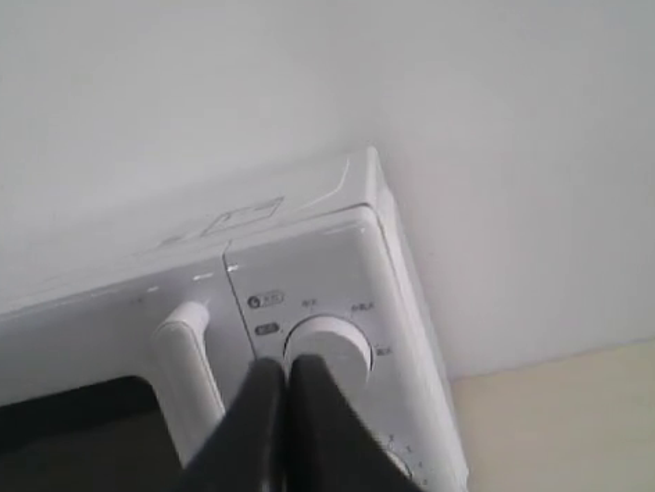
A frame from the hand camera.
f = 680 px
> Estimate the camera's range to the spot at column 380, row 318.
357 millimetres
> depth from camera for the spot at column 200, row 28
620 millimetres
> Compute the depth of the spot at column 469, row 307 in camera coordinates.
700 millimetres
